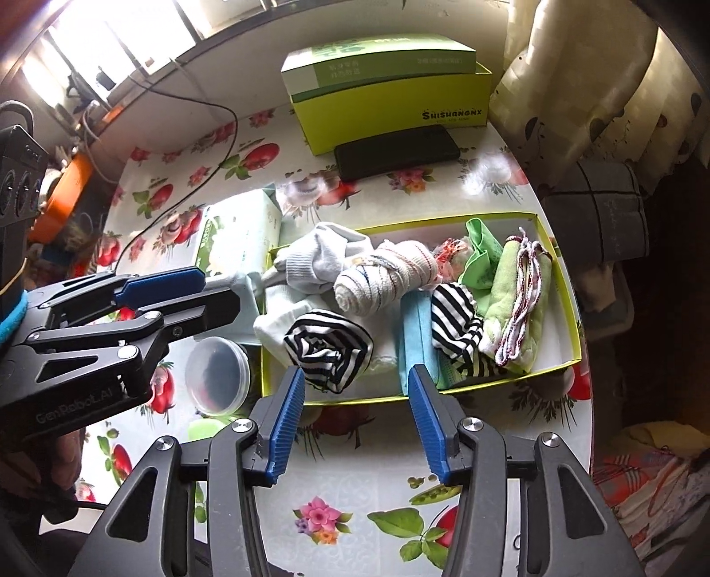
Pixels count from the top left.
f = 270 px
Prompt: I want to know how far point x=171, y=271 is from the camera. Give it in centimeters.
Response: 14.1 cm

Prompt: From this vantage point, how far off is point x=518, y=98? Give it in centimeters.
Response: 25.6 cm

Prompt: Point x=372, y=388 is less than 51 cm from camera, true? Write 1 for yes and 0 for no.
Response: 1

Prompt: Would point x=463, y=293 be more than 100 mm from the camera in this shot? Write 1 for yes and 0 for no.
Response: 1

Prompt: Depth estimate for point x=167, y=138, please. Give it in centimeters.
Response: 42.9 cm

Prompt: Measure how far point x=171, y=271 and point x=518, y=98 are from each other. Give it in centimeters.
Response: 45.9 cm

